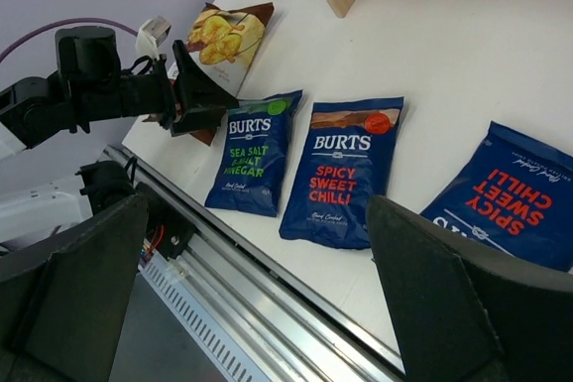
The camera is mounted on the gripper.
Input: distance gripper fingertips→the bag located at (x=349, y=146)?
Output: 14.0 inches.
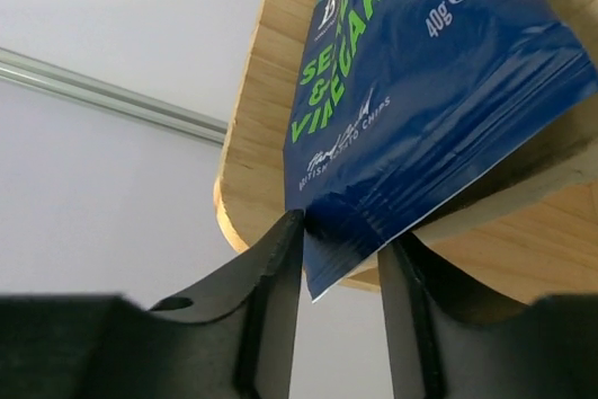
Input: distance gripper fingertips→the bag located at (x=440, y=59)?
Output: 2.8 inches.
